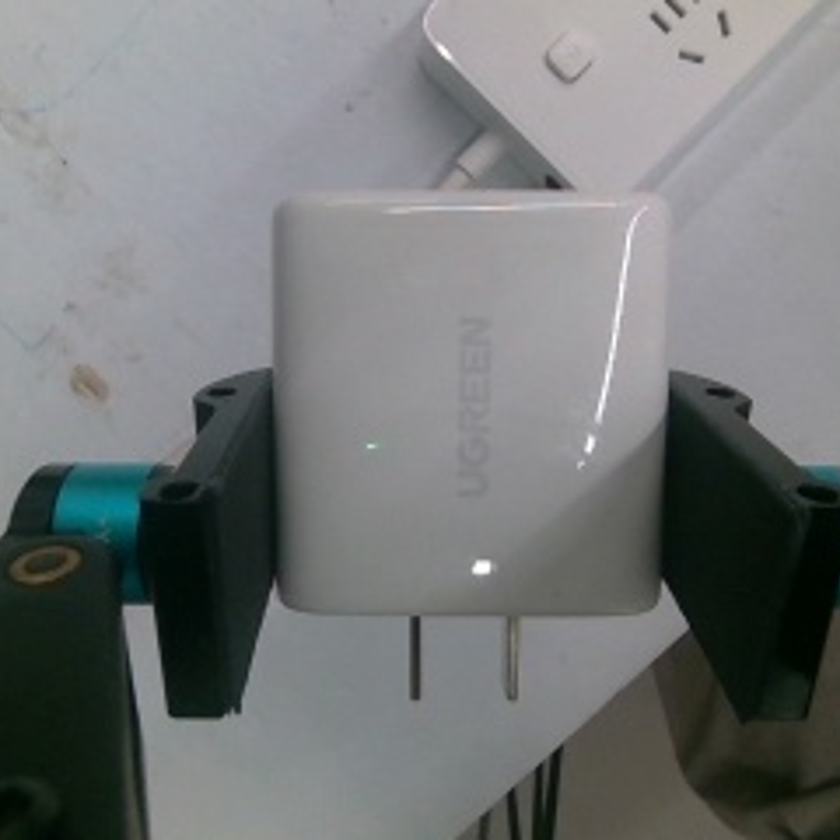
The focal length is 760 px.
<question>For an arm entering from the left edge of the camera's view, which of the white UGREEN wall charger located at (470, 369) or the power strip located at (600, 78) is first in line? Answer in JSON.</question>
<answer>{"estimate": "the white UGREEN wall charger"}</answer>
<question>If the white UGREEN wall charger's image x-coordinate (increasing rightward) were mistakenly reported using the power strip's, would the value be too large or too small? Answer in JSON.</question>
<answer>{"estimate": "too large"}</answer>
<question>To make the power strip as far from the camera as the white UGREEN wall charger, which way would the power strip need to move, away from the camera or toward the camera? Answer in JSON.</question>
<answer>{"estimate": "toward the camera"}</answer>
<question>Someone says the power strip is nearer to the camera than the white UGREEN wall charger. Are they right? Answer in JSON.</question>
<answer>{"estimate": "no"}</answer>
